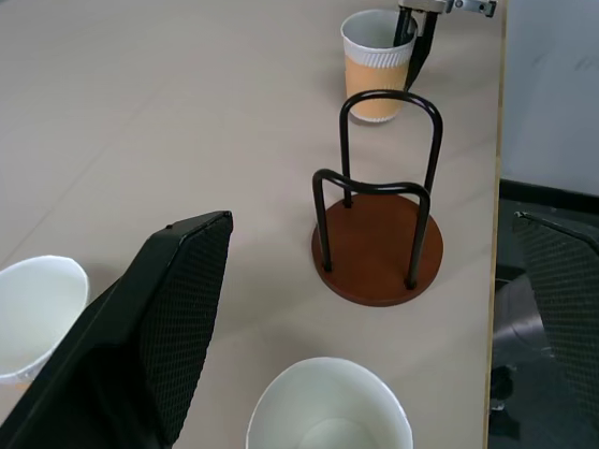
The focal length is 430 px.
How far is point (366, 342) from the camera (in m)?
0.298
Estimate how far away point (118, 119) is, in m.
0.479
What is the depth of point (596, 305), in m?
0.073
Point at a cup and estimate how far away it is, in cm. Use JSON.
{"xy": [327, 403], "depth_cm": 23.8}
